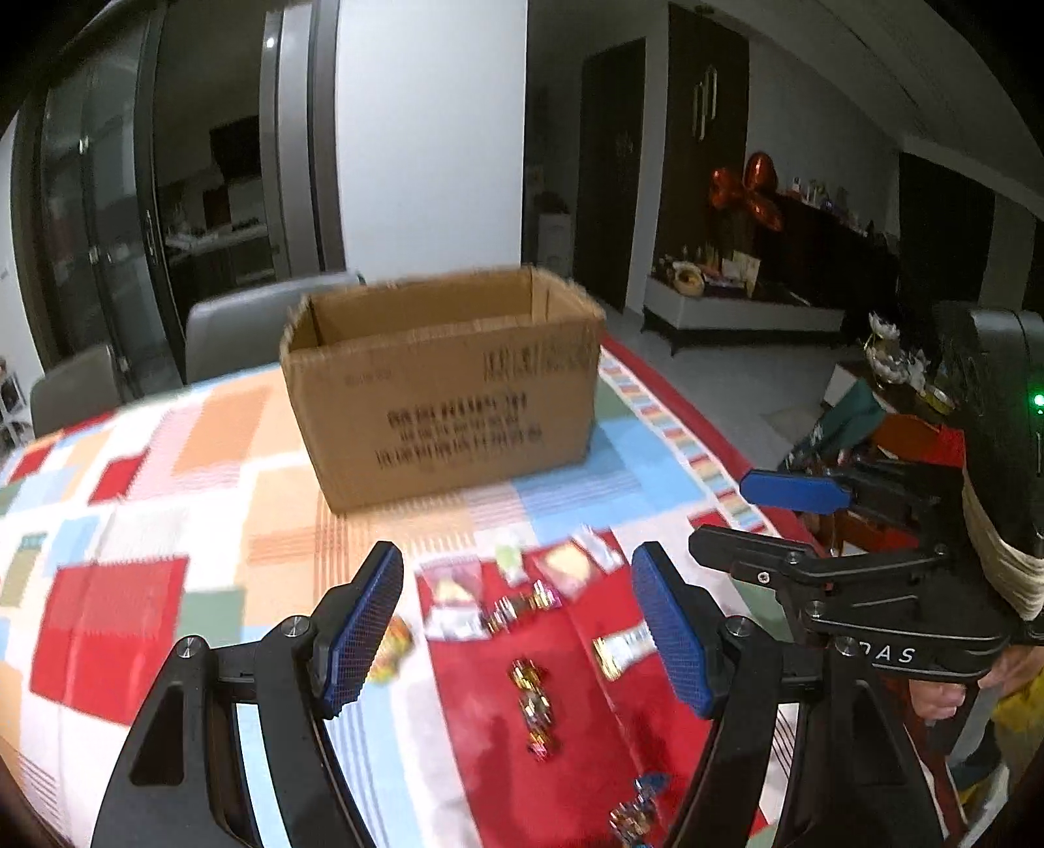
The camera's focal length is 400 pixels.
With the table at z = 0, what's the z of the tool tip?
0.143 meters
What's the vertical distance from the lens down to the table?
0.252 meters
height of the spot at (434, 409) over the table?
0.093 meters
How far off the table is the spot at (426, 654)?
0.000 meters
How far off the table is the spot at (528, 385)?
0.100 meters
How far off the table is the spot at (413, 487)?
0.019 meters
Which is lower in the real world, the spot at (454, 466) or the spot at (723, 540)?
the spot at (454, 466)
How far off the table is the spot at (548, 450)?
0.030 meters
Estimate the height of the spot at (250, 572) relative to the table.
0.000 meters
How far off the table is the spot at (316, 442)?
0.084 meters
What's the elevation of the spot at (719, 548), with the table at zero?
0.133 meters
